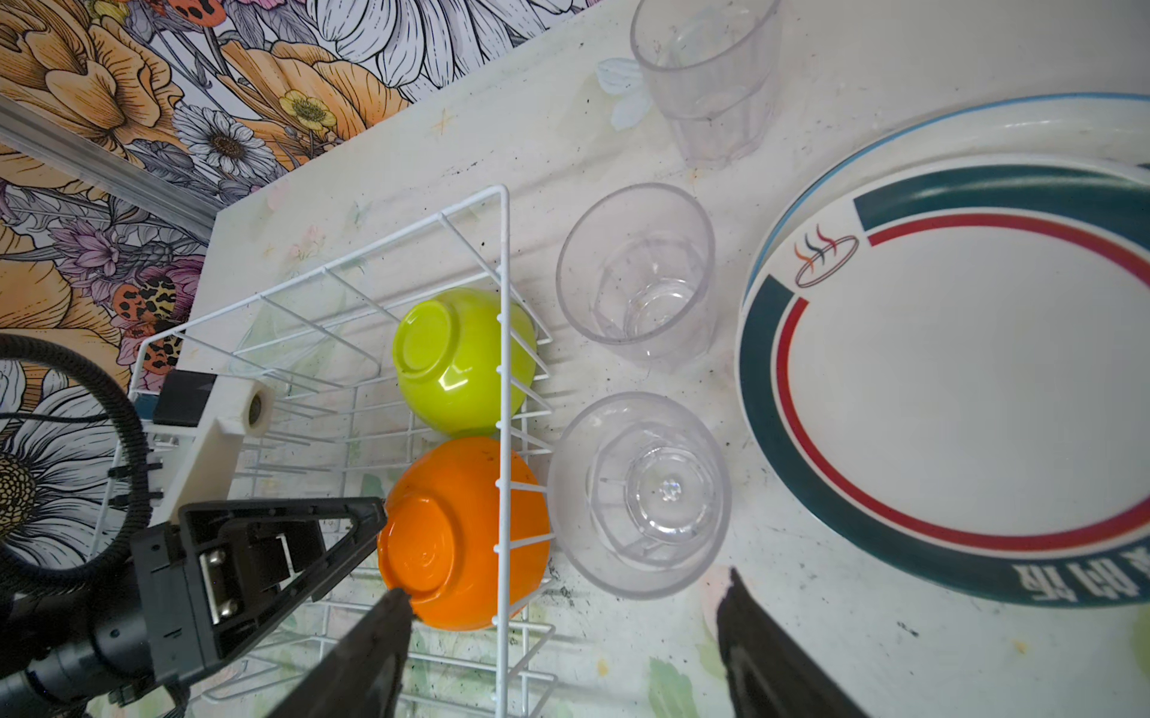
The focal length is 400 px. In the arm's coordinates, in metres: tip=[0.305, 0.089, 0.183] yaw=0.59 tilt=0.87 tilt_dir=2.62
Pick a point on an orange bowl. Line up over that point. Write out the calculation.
Orange bowl: at (463, 534)
Going straight down, the gripper lands at: (688, 547)
Gap right in the image ≈ -0.110 m
Gap up in the image ≈ 0.008 m
Image right, in the arm's axes = (cos(yaw), sin(yaw)) = (cos(0.59), sin(0.59)) = (0.831, 0.556)
Image up, in the arm's axes = (-sin(yaw), cos(yaw)) = (-0.556, 0.831)
Move = gap right × image right + gap up × image up = -0.110 × (0.831, 0.556) + 0.008 × (-0.556, 0.831) = (-0.096, -0.055) m
Target = tip + move = (0.305, 0.089) + (-0.096, -0.055) = (0.209, 0.034) m
Distance to move = √((-0.096)² + (-0.055)²) = 0.111 m
Already lined up (within 0.02 m)? 0.111 ≥ 0.02, so no
